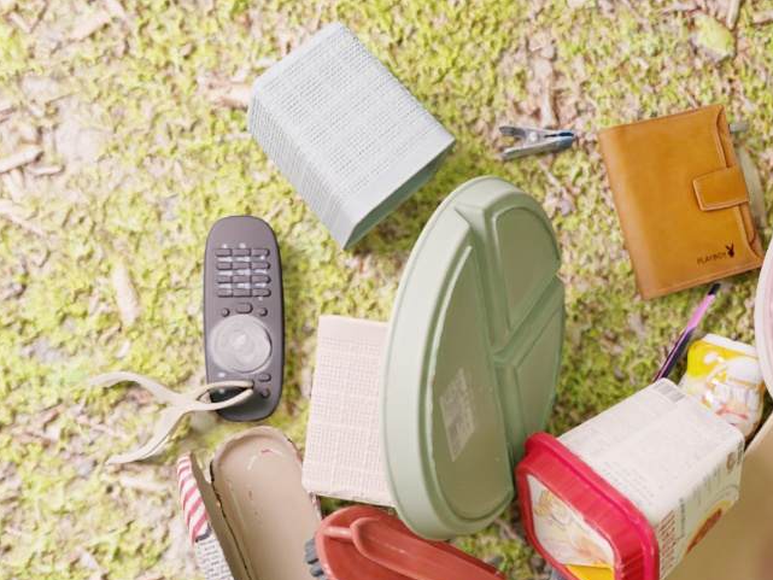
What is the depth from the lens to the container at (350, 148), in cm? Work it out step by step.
Edge pixels: (284, 57), (402, 203)
Real span across the line of sight ≈ 12.4 cm
Apparent span = √((402 − 284)² + (203 − 57)²) = 188 px
Focal length ≈ 1110 px
Depth = focal length × real span / apparent span = 1110 × 12.4 / 188 = 73.2 cm
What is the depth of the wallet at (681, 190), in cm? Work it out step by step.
Edge pixels: (666, 115), (711, 282)
Real span across the line of sight ≈ 13.0 cm
Apparent span = √((711 − 666)² + (282 − 115)²) = 173 px
Depth = focal length × real span / apparent span = 1110 × 13.0 / 173 = 83.4 cm
